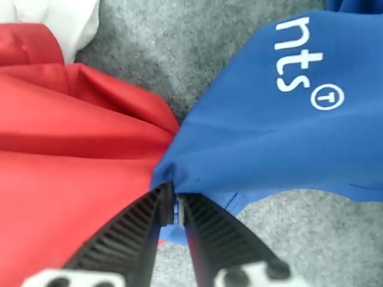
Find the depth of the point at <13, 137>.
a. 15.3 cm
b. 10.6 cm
b
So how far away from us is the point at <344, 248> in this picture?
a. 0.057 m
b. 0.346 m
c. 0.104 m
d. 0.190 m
d
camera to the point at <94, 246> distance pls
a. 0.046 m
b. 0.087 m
b
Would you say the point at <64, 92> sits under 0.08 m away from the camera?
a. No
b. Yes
a
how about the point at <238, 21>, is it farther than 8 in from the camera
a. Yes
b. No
b
